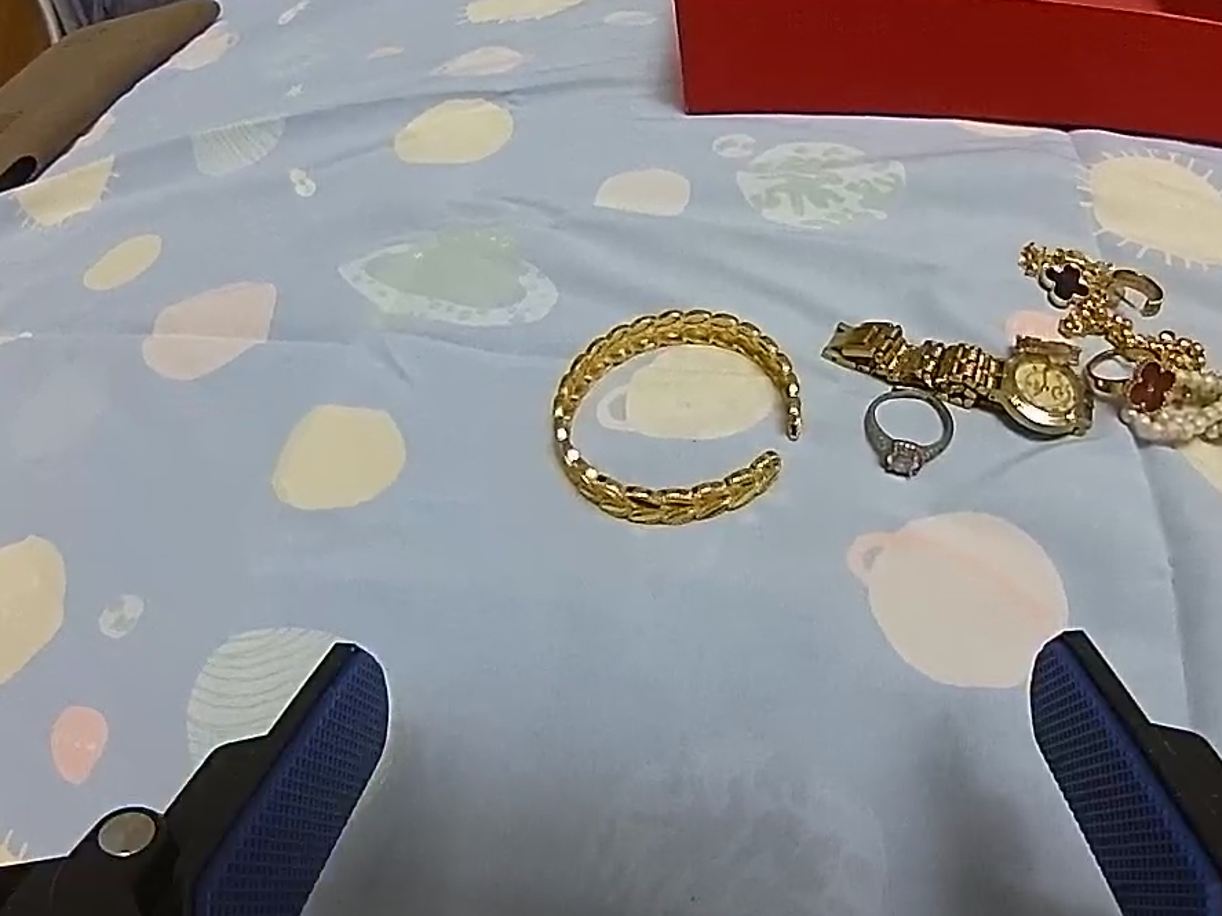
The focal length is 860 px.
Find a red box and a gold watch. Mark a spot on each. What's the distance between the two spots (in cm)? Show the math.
Red box: pixel (845, 32), depth: about 26.4 cm
Gold watch: pixel (1036, 386), depth: about 19.2 cm
Offset across the image: about 12.7 cm
Depth offset = 26.4 - 19.2 = 7.2 cm
Straight-line distance = sqrt(offset across the image^2 + depth offset^2) = sqrt(12.7^2 + 7.2^2) = 14.6 cm
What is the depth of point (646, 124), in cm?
28.8
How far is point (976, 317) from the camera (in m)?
0.217
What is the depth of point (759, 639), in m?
0.159
